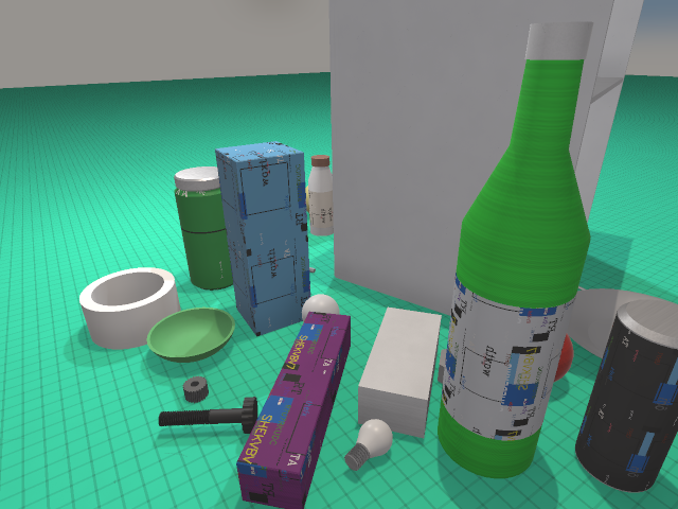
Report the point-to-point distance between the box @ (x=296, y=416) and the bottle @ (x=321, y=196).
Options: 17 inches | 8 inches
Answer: 17 inches
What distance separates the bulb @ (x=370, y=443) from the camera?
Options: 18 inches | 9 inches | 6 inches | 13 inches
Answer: 13 inches
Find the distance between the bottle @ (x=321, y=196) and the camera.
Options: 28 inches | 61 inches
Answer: 28 inches
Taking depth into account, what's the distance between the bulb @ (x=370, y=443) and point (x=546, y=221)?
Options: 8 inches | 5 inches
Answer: 8 inches
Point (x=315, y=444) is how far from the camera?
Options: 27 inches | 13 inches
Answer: 13 inches
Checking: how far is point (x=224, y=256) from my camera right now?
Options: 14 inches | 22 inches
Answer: 22 inches
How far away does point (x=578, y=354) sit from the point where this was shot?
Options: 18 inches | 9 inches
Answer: 18 inches
